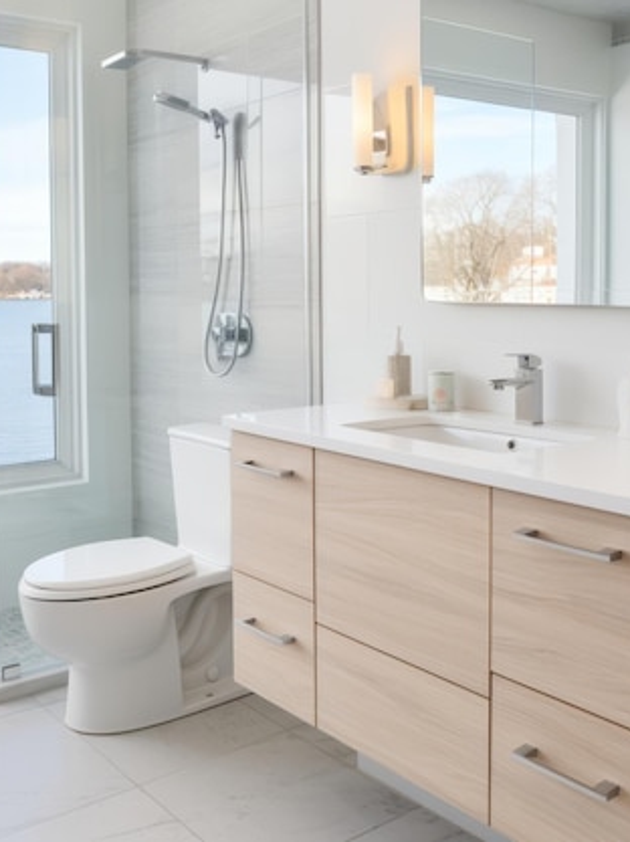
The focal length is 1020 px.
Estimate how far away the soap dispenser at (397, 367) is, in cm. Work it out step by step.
Edge pixels: (399, 327), (399, 398)
Actual size ≈ 18.0 cm
Size in pixels = 398 − 327 = 71 px
Depth = focal length × actual size / size in pixels = 1020 × 18.0 / 71 = 258.6 cm
